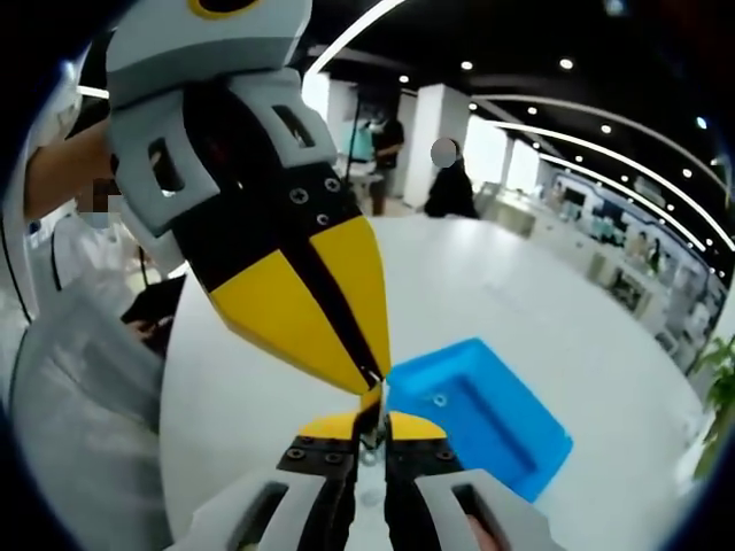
Q1. From where this photo was taken, how far away is point [431, 282] in inches? Reply in plain English.
A1. The depth is 18.4 inches.

Q2. Depth comparison between point [231, 476] and point [309, 94]: which is farther? Reply in plain English.
A2. Point [309, 94] is further.

Q3. Determine whether point [409, 179] is positioned farther from the camera than point [439, 233]. (Y/N)
A3. Y.

